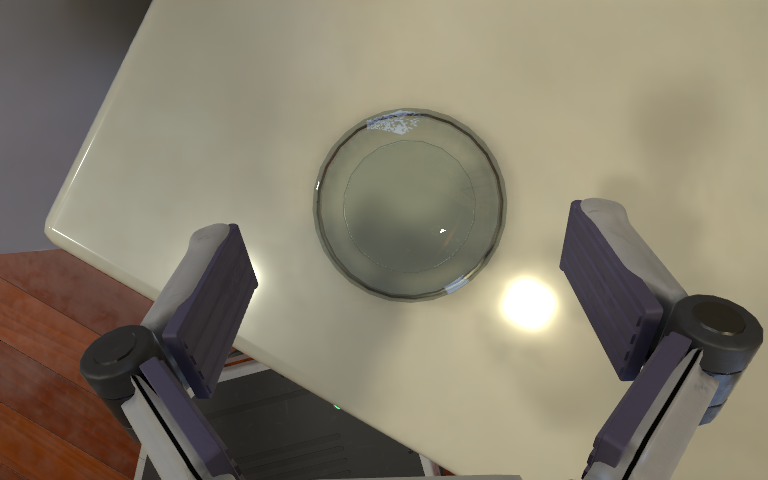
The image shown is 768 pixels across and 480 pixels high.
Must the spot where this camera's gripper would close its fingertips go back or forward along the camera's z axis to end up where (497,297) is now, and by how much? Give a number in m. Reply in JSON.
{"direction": "forward", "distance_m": 0.072}

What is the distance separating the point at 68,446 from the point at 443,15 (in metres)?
1.301

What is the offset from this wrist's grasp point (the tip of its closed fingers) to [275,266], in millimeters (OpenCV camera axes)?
(-58, 12, 78)

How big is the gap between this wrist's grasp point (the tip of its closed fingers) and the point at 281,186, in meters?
0.098

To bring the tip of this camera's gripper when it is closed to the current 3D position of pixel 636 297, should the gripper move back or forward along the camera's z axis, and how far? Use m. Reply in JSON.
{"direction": "back", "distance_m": 0.042}

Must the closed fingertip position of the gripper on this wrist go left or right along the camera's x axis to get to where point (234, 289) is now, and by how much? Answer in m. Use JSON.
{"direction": "left", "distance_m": 0.049}

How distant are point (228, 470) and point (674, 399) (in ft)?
0.254

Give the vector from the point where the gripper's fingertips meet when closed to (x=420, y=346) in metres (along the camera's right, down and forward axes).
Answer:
(0.012, 0.050, 0.076)

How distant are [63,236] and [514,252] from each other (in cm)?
22.1

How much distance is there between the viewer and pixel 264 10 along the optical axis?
0.684ft

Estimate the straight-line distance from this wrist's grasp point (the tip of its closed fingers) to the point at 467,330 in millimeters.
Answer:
91

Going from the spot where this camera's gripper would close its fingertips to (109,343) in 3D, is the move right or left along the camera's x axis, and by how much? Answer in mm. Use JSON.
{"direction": "left", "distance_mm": 64}

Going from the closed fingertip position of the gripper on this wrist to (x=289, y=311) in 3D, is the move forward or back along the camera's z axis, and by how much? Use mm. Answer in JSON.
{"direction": "forward", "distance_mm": 79}

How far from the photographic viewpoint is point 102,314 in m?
1.035

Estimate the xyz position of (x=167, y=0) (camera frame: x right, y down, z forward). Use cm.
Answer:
(-10.3, -11.4, 21.1)

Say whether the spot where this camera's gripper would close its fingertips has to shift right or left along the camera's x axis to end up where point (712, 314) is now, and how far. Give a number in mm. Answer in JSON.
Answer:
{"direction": "right", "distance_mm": 58}

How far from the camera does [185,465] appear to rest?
73 millimetres

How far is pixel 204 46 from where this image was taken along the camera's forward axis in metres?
0.211

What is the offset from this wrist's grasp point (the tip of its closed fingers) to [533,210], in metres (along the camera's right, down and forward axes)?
(0.063, -0.015, 0.069)

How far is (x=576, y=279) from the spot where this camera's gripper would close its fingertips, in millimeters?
51
